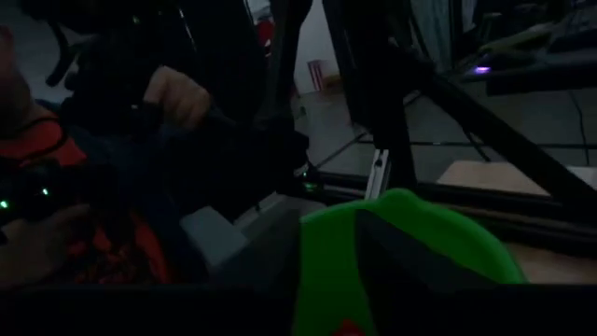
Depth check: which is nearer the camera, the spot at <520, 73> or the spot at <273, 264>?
spot at <273, 264>

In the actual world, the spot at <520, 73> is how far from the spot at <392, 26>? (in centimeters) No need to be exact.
55

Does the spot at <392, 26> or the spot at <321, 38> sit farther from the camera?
spot at <321, 38>

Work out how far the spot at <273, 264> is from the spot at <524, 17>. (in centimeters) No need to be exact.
476

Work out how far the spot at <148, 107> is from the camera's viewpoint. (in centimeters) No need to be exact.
40

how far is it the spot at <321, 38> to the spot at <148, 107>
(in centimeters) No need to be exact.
397

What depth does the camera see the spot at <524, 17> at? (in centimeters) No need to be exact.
357

